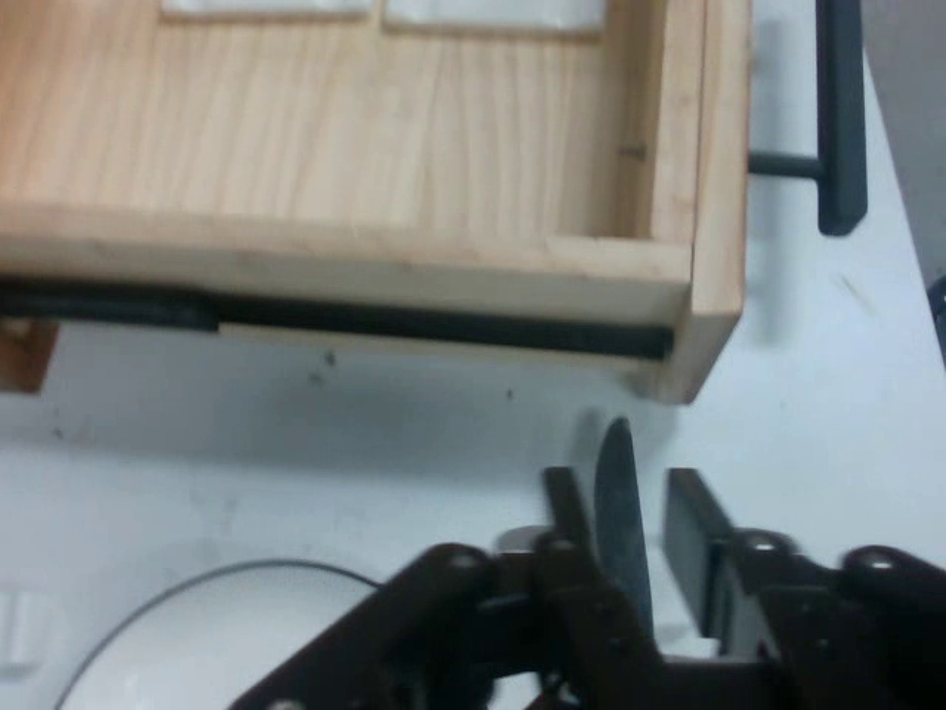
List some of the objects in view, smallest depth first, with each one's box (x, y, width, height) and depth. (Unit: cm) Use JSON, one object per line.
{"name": "white round plate", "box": [59, 564, 313, 146], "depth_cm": 35.1}
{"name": "wooden drawer", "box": [0, 0, 751, 402], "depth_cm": 42.5}

